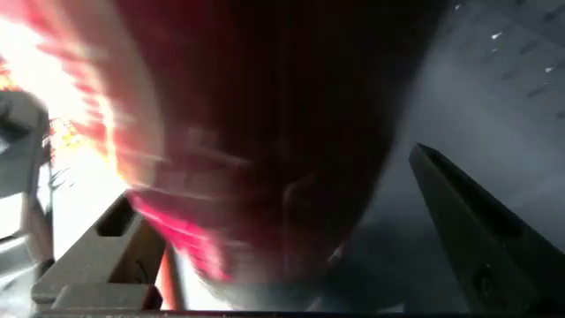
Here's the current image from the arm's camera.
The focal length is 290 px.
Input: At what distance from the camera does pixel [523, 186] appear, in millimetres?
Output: Maybe 217 mm.
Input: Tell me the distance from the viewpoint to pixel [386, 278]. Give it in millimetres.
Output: It's 184 mm away.
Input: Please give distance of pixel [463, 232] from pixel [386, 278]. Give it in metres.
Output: ~0.112 m
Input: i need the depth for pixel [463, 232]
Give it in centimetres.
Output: The camera is 8.7 cm from pixel [463, 232].
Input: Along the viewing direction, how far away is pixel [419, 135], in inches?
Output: I'd say 9.8 in.
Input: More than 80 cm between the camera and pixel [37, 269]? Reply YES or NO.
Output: NO.
